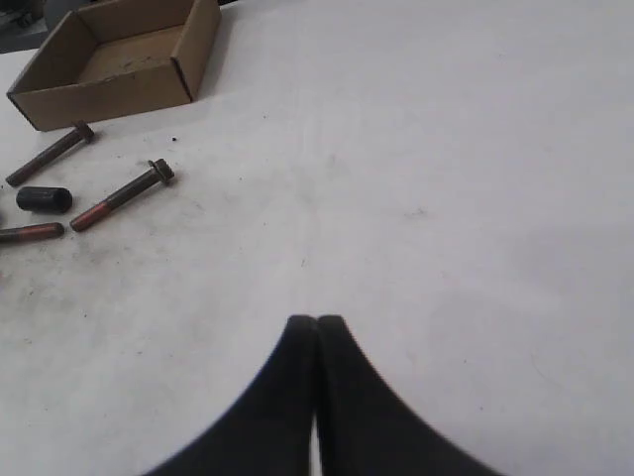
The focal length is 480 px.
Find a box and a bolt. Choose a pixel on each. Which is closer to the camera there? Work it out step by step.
Box: at (117, 59), depth ≈ 50.2 cm
Bolt: at (159, 173), depth ≈ 32.6 cm
Depths: 32.6 < 50.2
Closer: bolt
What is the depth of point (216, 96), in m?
0.404
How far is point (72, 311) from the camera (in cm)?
28.0
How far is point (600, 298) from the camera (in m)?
0.219
